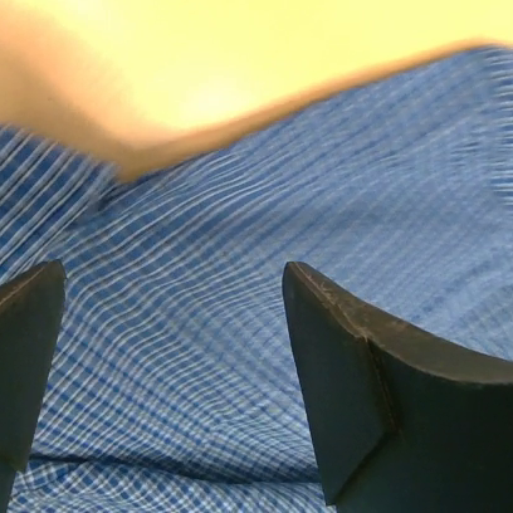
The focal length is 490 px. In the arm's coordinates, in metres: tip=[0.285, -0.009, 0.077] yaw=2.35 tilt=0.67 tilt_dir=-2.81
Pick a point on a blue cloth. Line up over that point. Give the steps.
Blue cloth: pixel (430, 186)
Going straight down, the gripper lands at: (130, 216)
Gap right in the picture ≈ 0.154 m
Gap up in the picture ≈ 0.001 m
Picture right, in the arm's axes = (cos(yaw), sin(yaw)) = (cos(2.35), sin(2.35)) = (-0.703, 0.711)
Picture up, in the arm's axes = (-sin(yaw), cos(yaw)) = (-0.711, -0.703)
Move = gap right · picture right + gap up · picture up = 0.154 · (-0.703, 0.711) + 0.001 · (-0.711, -0.703) = (-0.109, 0.109) m
New position = tip + move = (0.285, -0.009) + (-0.109, 0.109) = (0.176, 0.100) m
Length of the move = √((-0.109)² + 0.109²) = 0.154 m
Lined up before moving (within 0.02 m)? 0.154 ≥ 0.02, so no
